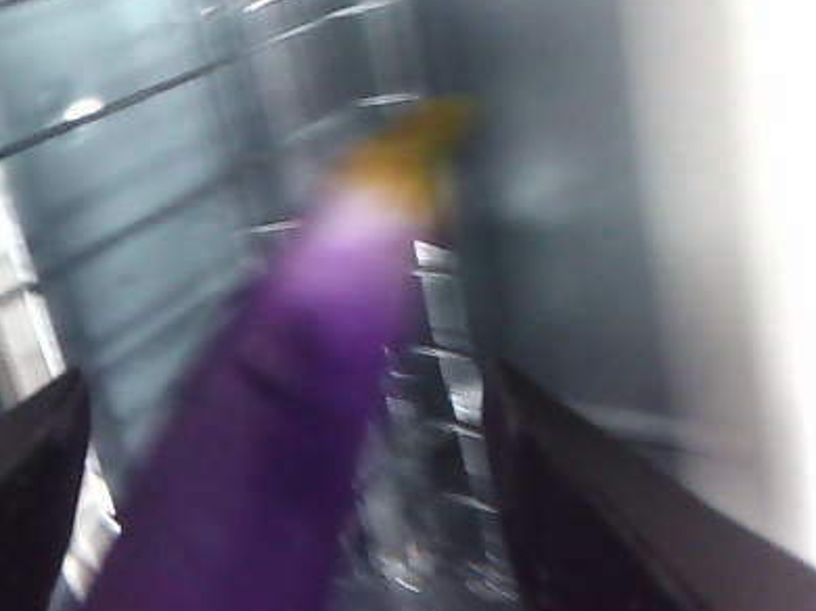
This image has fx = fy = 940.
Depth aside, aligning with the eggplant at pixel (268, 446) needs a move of 0.4 centimeters left and 3.2 centimeters down.
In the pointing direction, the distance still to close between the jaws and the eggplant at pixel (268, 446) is 3.2 centimeters.
